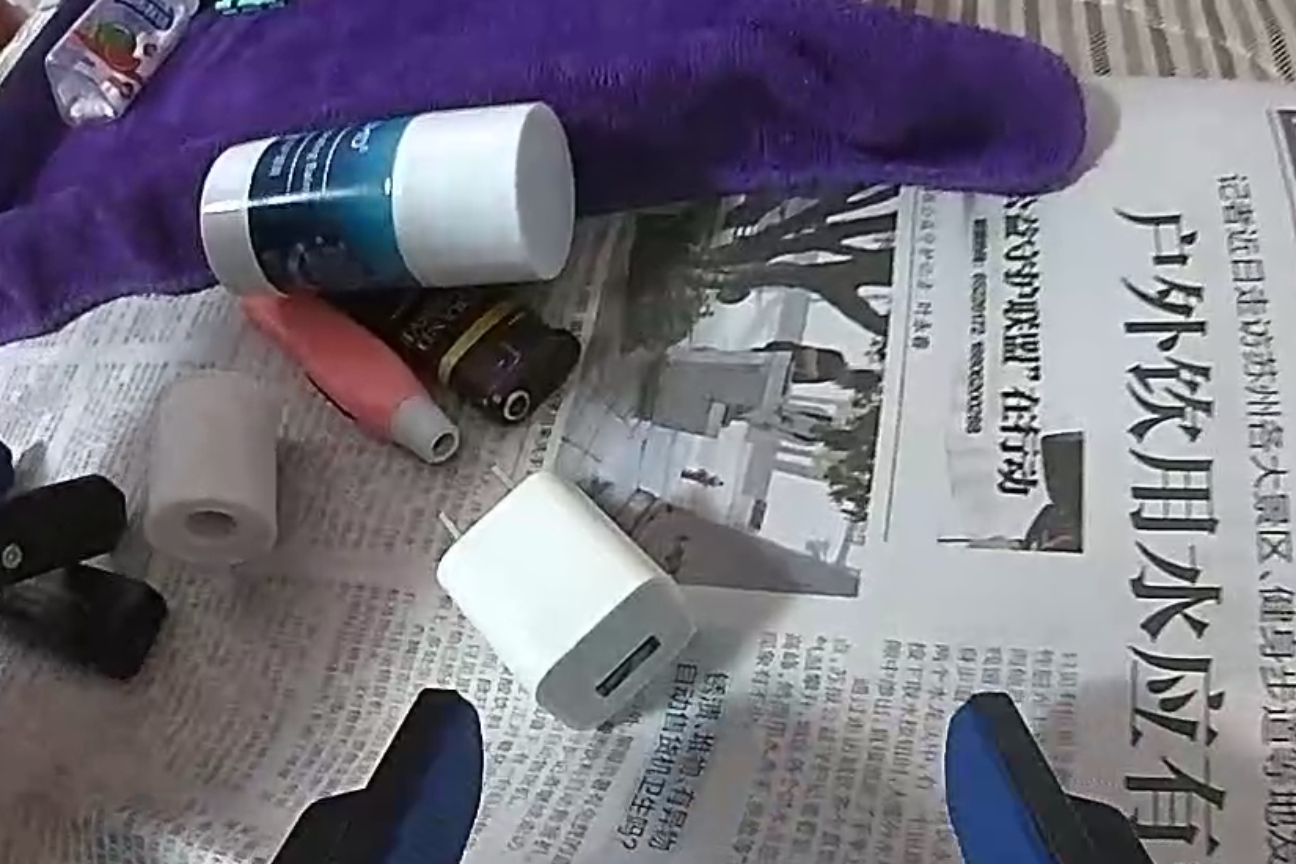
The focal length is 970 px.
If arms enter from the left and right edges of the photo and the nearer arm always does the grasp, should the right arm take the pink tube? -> no
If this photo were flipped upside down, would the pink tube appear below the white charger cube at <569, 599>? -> yes
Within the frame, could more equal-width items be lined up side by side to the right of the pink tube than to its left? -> yes
